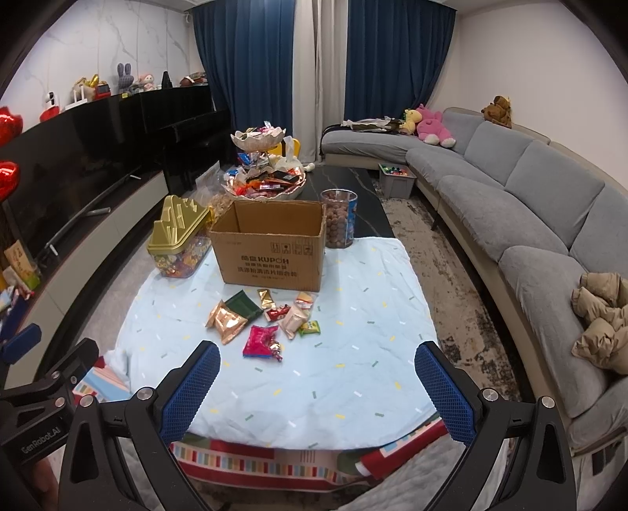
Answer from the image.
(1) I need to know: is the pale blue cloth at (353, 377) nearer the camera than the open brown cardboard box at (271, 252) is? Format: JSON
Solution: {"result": true}
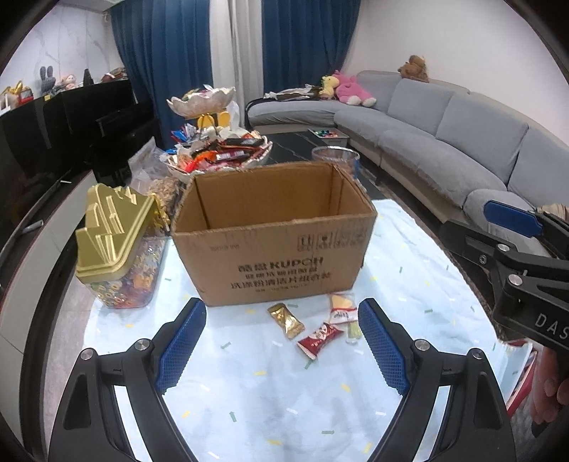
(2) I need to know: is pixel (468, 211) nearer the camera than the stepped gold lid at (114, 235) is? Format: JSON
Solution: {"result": false}
